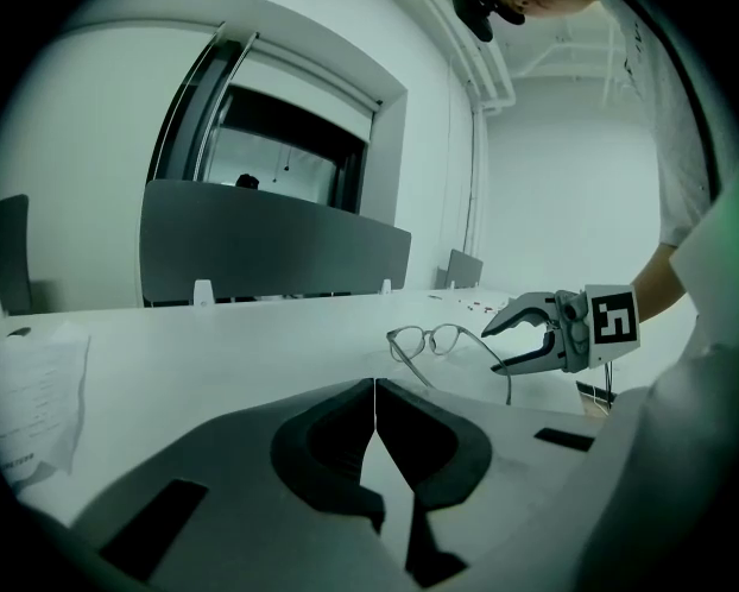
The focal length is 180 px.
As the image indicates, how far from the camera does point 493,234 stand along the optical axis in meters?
1.539

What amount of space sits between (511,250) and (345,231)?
1.742m

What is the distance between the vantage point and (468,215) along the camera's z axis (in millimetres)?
1508

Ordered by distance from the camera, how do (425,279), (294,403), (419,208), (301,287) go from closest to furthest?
(294,403)
(301,287)
(419,208)
(425,279)

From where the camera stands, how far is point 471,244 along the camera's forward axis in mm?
1526

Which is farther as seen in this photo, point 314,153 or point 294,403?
point 314,153

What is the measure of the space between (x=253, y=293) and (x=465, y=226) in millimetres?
1721

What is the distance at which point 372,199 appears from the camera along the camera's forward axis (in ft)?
2.768

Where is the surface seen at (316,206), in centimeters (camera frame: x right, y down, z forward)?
(-14.1, -23.7, 43.6)

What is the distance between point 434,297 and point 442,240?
0.640 metres

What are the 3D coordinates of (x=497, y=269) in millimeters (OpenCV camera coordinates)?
(1278, -266, 1557)

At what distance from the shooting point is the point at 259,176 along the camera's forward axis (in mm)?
824

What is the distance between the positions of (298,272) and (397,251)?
1.291 ft

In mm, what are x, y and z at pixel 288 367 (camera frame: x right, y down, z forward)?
(-103, 91, 208)

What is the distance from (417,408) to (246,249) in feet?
1.460

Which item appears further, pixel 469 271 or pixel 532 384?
pixel 469 271

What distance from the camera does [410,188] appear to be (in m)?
0.789

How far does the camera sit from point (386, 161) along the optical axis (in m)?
0.753

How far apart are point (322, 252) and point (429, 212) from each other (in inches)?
31.13

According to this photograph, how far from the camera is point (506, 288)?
4.955 feet

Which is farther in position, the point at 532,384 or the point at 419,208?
the point at 419,208

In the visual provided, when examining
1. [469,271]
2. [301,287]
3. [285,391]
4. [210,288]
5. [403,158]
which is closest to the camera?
[285,391]

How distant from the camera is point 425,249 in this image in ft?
3.390
